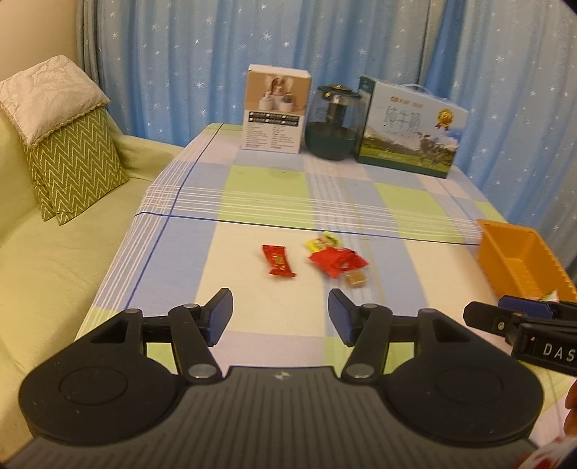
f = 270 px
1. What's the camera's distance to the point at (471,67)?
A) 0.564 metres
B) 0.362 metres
A
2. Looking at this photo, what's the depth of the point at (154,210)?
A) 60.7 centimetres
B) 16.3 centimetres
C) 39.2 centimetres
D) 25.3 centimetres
C
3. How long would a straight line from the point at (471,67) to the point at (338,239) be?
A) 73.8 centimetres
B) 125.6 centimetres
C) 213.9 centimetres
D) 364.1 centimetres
A
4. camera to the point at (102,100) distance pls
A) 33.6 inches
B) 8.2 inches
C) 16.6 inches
A
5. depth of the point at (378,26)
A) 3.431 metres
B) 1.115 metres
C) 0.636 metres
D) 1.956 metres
C
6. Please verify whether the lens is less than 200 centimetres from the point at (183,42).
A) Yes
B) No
A
